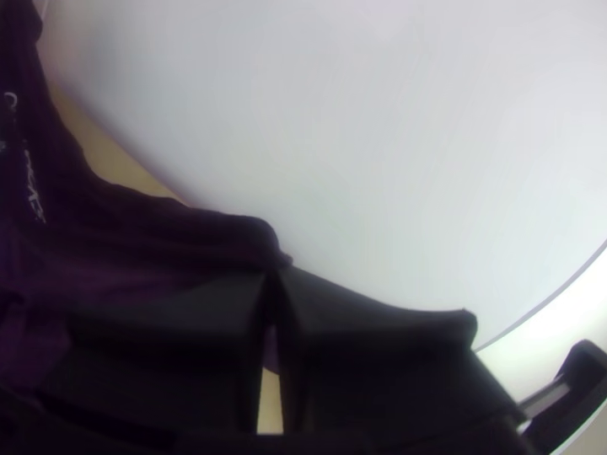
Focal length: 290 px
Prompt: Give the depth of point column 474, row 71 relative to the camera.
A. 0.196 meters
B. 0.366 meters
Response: B. 0.366 meters

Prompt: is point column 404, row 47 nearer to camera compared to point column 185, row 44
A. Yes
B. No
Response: A. Yes

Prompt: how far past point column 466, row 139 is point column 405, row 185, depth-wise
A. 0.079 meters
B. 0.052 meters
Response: A. 0.079 meters

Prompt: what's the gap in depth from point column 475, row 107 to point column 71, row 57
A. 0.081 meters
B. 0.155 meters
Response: B. 0.155 meters

